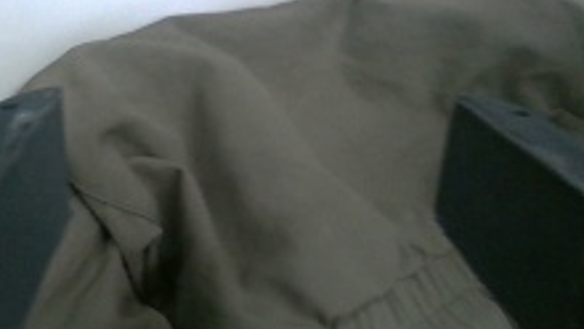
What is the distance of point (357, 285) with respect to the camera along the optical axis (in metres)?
0.166

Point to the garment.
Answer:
(277, 99)

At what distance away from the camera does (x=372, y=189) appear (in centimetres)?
21.8

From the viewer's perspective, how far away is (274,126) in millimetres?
175

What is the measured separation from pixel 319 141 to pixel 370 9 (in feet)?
0.209

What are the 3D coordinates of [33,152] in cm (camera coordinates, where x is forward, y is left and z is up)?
(7.7, 3.6, 0.2)

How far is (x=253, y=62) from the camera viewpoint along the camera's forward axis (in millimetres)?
213

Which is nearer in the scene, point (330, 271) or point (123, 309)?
point (123, 309)

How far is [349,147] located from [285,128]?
0.182 feet

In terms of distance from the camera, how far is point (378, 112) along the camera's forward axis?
0.786ft

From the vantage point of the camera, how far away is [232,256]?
0.513 ft

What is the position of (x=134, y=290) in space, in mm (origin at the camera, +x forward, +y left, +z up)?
(146, 41, -32)

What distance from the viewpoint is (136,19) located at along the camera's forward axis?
183 millimetres

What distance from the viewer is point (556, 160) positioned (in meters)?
0.082

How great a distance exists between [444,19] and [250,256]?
13.2 centimetres

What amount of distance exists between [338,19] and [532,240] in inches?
6.89

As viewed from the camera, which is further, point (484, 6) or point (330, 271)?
point (484, 6)

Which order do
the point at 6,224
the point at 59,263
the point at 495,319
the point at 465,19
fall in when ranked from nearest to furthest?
the point at 6,224 < the point at 59,263 < the point at 495,319 < the point at 465,19
